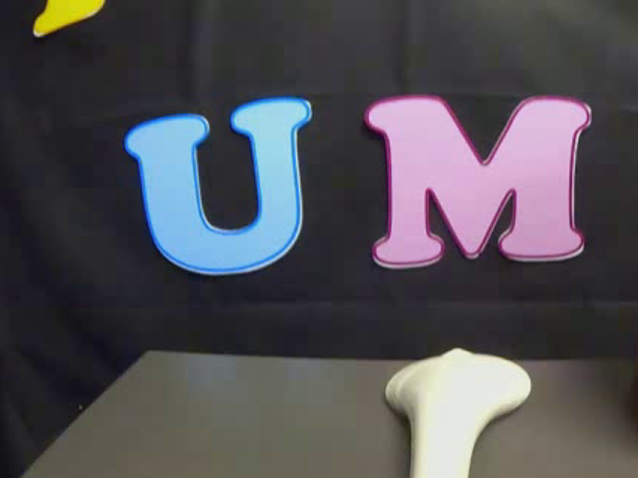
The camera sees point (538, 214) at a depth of 73.2cm.
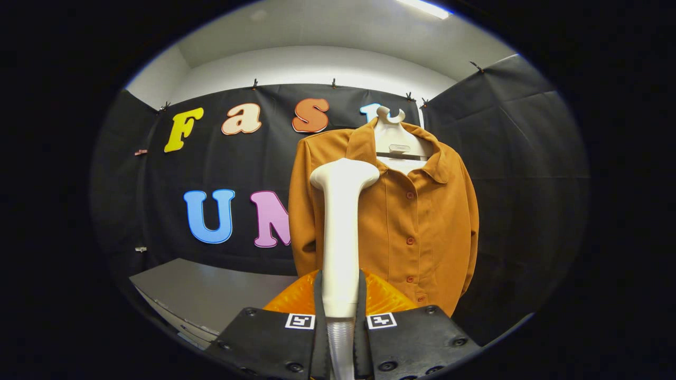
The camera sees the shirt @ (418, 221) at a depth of 29.8cm.
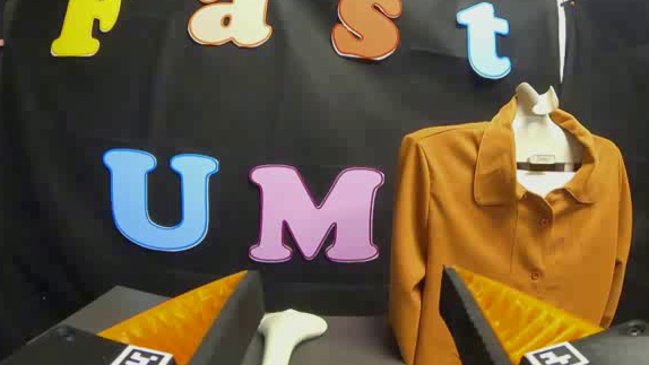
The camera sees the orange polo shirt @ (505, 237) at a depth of 47.1cm.
